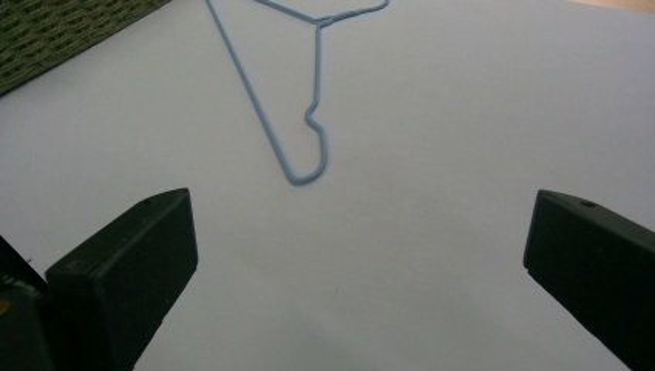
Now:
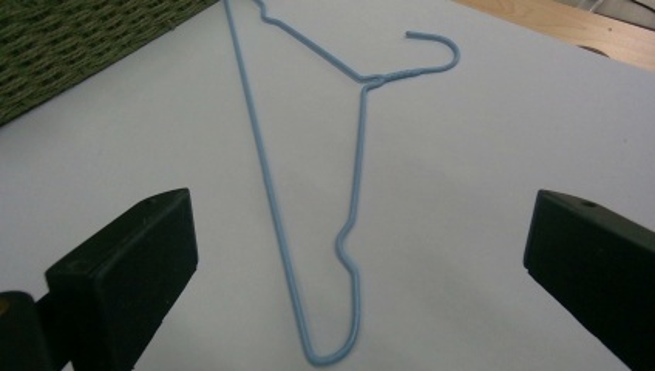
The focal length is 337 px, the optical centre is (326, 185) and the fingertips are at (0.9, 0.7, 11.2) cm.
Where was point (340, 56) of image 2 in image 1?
[296, 9]
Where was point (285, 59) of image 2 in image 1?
[253, 16]
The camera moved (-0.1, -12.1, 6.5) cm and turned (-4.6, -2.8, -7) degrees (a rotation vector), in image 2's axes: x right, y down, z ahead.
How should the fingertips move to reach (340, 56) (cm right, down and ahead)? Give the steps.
Same point in image 1: (296, 9)
Lens distortion: small
With the camera's turn undone = (296, 9) rotated by (4.6, 2.8, 7) degrees = (336, -28)
Disparity in y = -28 - 56 = -84 px
Pixels from centre = -28 - 185 = -213 px
Depth = (focal length * move down - pixels from centre * move ahead) / disparity = (337 * (-12.1) - (-213) * 6.5) / (-84) = (-4077.7 - (-1384.5)) / (-84) = -2693.2 / (-84) = 32.1 cm
Right of the camera = (x - centre x) * depth / focal length = (340 - 326) * 32.1 / 337 = 1.3 cm
Down from the camera = (y - centre y) * depth / focal length = (56 - 185) * 32.1 / 337 = -12.3 cm
From the fingertips = (right, down, depth) - fingertips = (1.3, -12.3, 32.1) - (0.9, 0.7, 11.2) = (0.4, -13.0, 20.9) cm
Between the fingers? no
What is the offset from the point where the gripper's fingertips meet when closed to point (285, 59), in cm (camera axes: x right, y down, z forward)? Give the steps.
Same point in image 1: (253, 16)
Lens distortion: small
With the camera's turn undone = (253, 16) rotated by (4.6, 2.8, 7) degrees = (291, -25)
Disparity in y = -25 - 59 = -84 px
Pixels from centre = -25 - 185 = -210 px
Depth = (focal length * move down - pixels from centre * move ahead) / disparity = (337 * (-12.1) - (-210) * 6.5) / (-84) = (-4077.7 - (-1365)) / (-84) = -2712.7 / (-84) = 32.3 cm
Right of the camera = (x - centre x) * depth / focal length = (285 - 326) * 32.3 / 337 = -3.9 cm
Down from the camera = (y - centre y) * depth / focal length = (59 - 185) * 32.3 / 337 = -12.1 cm
From the fingertips = (right, down, depth) - fingertips = (-3.9, -12.1, 32.3) - (0.9, 0.7, 11.2) = (-4.8, -12.8, 21.1) cm
Between the fingers? no
